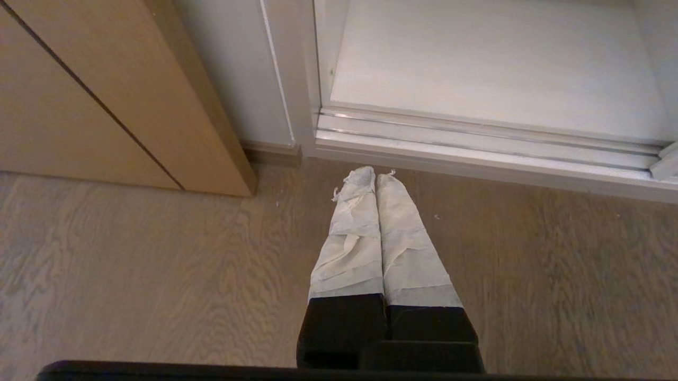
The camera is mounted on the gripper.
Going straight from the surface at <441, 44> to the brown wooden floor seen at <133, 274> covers 91.9 cm.
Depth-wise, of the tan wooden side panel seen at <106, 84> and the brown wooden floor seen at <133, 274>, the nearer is the tan wooden side panel.
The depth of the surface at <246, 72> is 57.6 cm.
